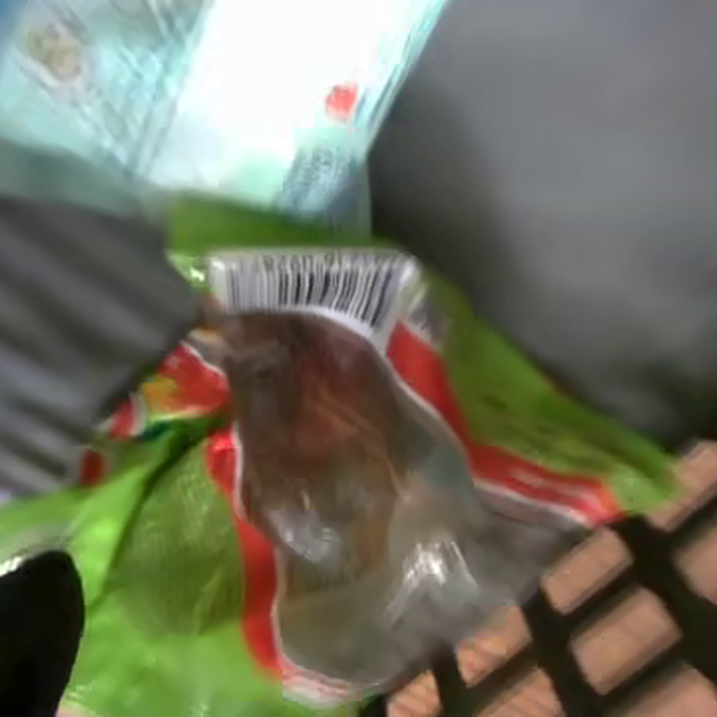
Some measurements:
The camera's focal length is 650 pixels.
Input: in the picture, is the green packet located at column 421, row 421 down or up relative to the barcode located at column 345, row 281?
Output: down
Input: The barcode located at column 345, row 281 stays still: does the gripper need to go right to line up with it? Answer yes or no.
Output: no
